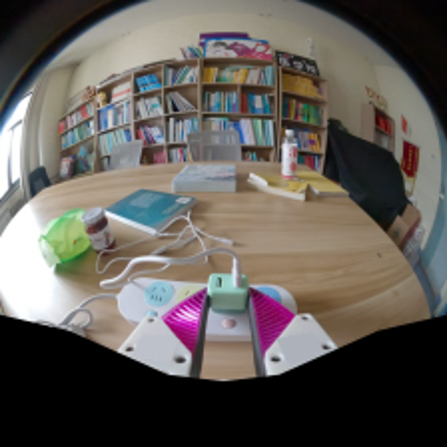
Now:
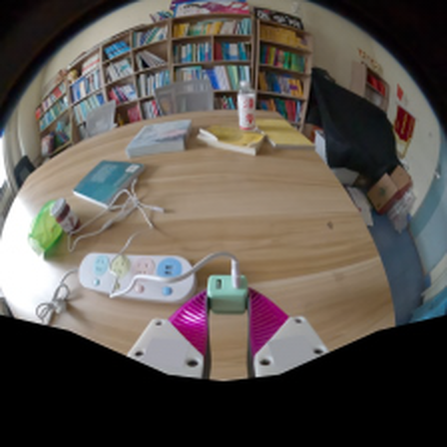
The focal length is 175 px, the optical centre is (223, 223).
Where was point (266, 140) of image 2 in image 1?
[309, 188]
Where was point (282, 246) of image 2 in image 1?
[352, 274]
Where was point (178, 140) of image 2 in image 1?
[230, 180]
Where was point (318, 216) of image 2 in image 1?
[369, 249]
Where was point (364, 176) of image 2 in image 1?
[378, 224]
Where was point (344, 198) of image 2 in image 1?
[382, 233]
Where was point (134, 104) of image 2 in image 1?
[161, 149]
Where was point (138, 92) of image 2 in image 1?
[166, 137]
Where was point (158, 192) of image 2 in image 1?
[219, 226]
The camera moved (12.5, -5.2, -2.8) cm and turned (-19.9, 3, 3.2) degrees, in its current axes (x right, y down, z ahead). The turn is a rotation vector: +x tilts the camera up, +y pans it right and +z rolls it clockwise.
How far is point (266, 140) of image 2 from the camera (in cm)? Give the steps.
Match in image 1: (309, 188)
Lens distortion: too large to triangulate
Depth by eye ≈ 56.9 cm
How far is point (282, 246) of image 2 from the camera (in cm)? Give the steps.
Match in image 1: (352, 274)
Lens distortion: too large to triangulate
Depth by eye ≈ 30.8 cm
